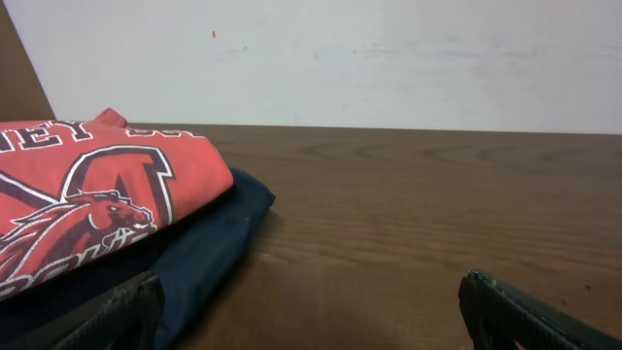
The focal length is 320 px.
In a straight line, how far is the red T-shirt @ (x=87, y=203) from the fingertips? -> 166mm
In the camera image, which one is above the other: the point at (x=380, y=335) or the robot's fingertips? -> the robot's fingertips
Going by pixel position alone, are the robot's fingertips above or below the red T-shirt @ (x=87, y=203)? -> below
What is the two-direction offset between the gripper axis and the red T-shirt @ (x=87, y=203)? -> left by 136mm, down by 26mm
